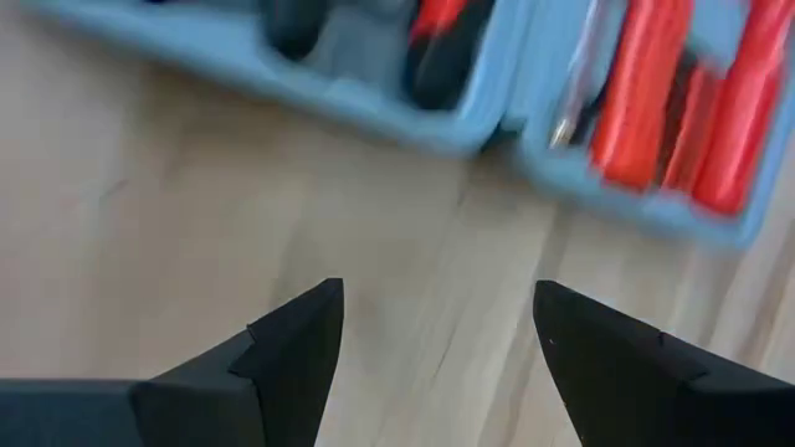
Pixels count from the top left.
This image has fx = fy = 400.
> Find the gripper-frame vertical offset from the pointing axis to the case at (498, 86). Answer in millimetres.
up: 54 mm
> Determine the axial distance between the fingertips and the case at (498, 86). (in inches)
roughly 0.6 in
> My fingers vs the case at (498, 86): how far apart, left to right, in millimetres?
right: 16 mm
